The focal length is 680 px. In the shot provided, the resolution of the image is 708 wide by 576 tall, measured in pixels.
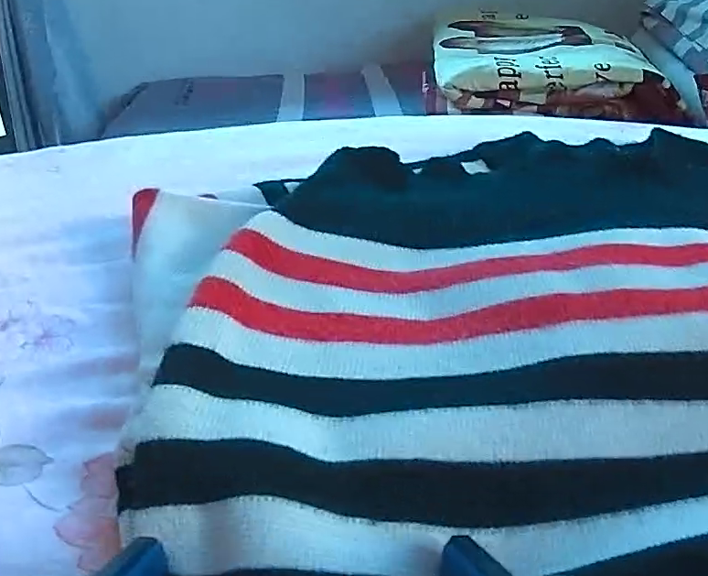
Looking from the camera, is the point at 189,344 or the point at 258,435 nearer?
the point at 258,435

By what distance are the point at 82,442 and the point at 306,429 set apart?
0.078 metres

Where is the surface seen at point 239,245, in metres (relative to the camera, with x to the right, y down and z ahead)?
(-0.042, -0.016, 0.247)

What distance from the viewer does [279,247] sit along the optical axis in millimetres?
255

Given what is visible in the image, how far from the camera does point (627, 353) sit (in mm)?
199

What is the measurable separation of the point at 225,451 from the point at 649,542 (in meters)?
0.110

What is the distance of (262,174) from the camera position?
38.9 cm

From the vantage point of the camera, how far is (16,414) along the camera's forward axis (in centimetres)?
21.1

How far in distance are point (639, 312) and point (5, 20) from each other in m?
1.775

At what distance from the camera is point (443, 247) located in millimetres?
270

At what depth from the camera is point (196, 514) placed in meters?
0.150

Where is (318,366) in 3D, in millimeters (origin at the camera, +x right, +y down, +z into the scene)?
(-10, 23, 199)

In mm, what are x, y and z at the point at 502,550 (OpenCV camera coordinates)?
(36, 62, 150)

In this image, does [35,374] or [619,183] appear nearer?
[35,374]

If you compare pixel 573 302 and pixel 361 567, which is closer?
pixel 361 567

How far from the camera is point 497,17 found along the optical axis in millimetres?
1610

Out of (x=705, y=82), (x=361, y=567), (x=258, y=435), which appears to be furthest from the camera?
(x=705, y=82)

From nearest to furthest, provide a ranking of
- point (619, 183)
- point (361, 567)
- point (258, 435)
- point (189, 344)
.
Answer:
point (361, 567)
point (258, 435)
point (189, 344)
point (619, 183)

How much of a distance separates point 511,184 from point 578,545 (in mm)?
218

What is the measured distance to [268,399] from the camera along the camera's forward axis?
0.600ft

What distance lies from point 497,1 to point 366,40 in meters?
0.370

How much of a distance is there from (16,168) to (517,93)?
37.74 inches

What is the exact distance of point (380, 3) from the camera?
1.690m
